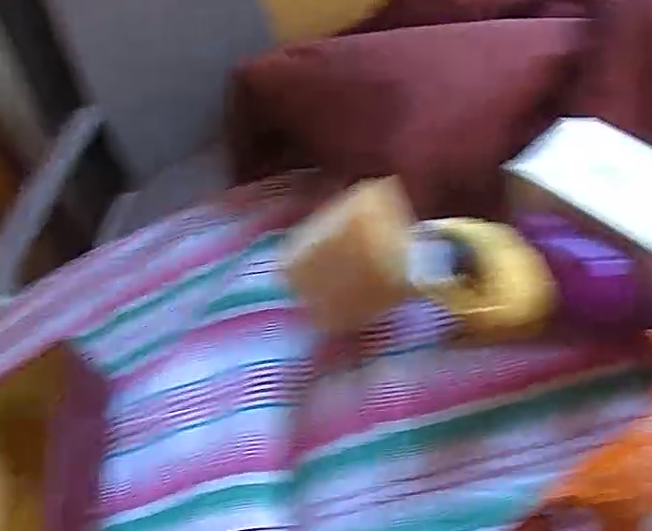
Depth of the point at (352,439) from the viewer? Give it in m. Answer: 0.277 m
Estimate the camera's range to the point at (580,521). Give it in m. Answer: 0.165 m
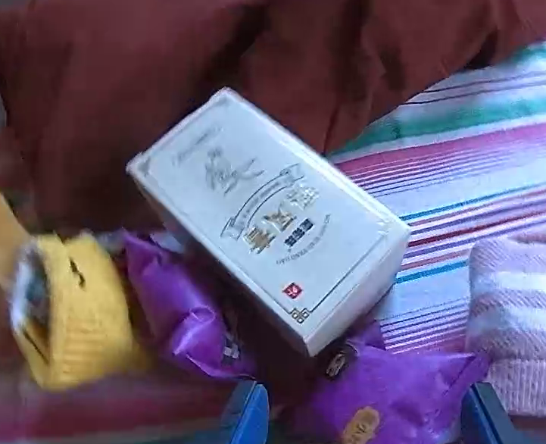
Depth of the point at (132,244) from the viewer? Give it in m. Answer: 0.171 m
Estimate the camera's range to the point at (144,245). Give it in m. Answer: 0.170 m
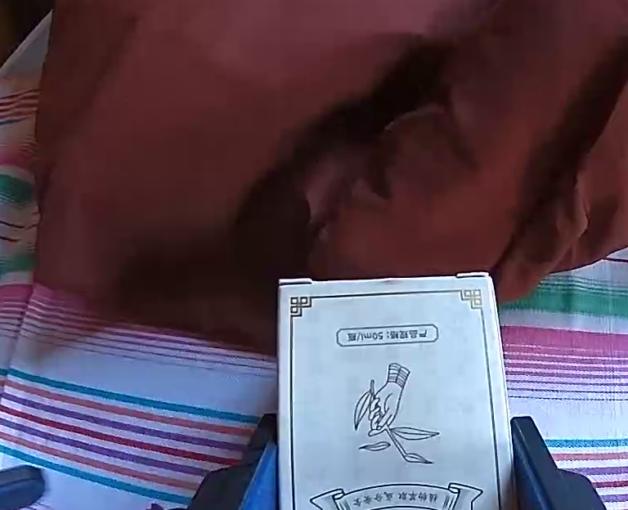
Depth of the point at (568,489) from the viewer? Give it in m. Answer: 0.079 m
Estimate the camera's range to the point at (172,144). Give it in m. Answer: 0.158 m
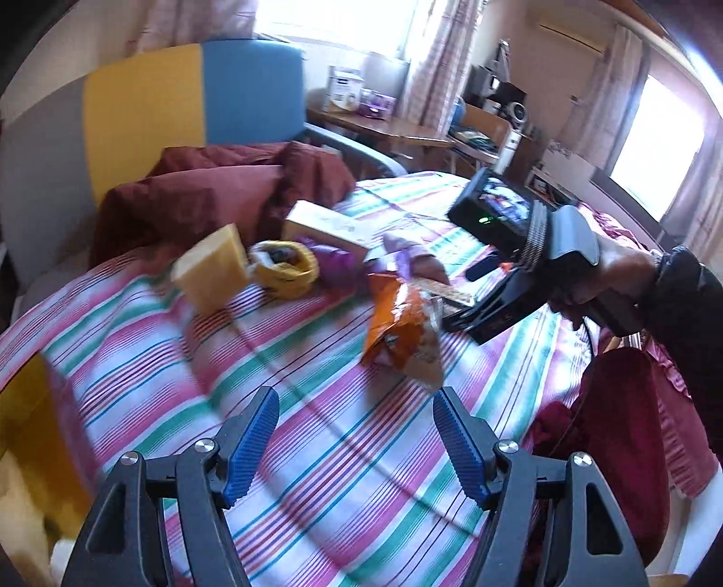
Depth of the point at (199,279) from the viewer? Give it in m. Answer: 0.219 m
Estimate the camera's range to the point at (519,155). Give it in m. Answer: 2.087 m
